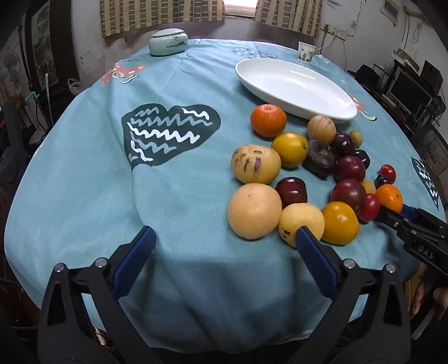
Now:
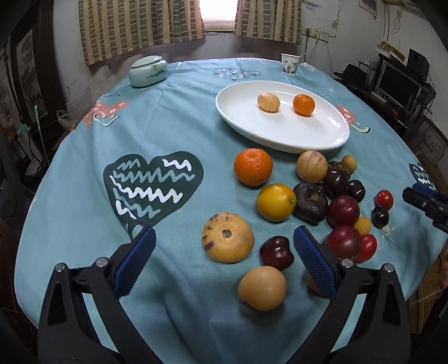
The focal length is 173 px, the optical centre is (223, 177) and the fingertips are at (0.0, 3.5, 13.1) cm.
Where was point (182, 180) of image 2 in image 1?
[200, 124]
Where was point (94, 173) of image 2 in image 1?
[108, 118]
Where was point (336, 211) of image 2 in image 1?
[344, 167]
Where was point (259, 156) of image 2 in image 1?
[276, 109]
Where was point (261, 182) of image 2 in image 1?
[275, 135]
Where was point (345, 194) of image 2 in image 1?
[352, 155]
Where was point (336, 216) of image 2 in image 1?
[343, 173]
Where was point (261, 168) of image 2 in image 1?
[276, 119]
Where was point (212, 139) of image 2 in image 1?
[230, 98]
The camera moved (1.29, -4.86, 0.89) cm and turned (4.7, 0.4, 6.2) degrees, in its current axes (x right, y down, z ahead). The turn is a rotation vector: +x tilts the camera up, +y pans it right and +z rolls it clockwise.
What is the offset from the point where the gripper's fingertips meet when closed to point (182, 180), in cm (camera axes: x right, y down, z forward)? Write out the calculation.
In image 1: (200, 124)
Lens distortion: small
With the camera's turn undone = (200, 124) rotated by (-4.7, -0.4, -6.2) degrees = (195, 142)
Shift in y = 142 - 180 = -38 px
Pixels from centre = 142 - 177 = -35 px
Depth = (focal length × move down - pixels from centre × move ahead) / shift = (173 × (-4.86) - (-35) × 0.89) / (-38) = (-840.78 - (-31.15)) / (-38) = -809.63 / (-38) = 21.3 cm
Right of the camera ≈ -5.2 cm
Down from the camera ≈ 0.3 cm
Offset = (right, down, depth) - fingertips = (-5.2, 0.3, 21.3) - (0.0, 3.5, 13.1) = (-5.2, -3.2, 8.2) cm
Between the fingers? no
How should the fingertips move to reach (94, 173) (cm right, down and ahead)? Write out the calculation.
In image 1: (108, 118)
Lens distortion: too large to triangulate
Depth ≈ 20.9 cm
Right of the camera ≈ -19.8 cm
Down from the camera ≈ -0.6 cm
Offset = (right, down, depth) - fingertips = (-19.8, -0.6, 20.9) - (0.0, 3.5, 13.1) = (-19.8, -4.1, 7.8) cm
Between the fingers? no
